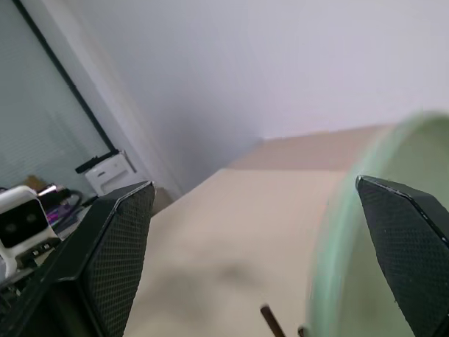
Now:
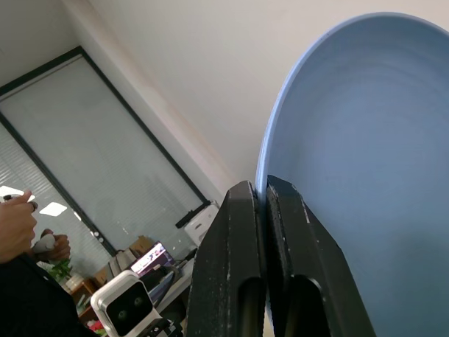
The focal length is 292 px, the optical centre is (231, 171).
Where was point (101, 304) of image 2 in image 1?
out of view
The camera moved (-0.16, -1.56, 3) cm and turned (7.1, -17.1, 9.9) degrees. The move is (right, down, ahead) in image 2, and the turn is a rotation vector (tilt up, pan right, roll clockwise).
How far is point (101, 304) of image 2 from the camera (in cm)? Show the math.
Match in image 1: out of view, so can't triangulate
Depth ≈ 26.7 cm
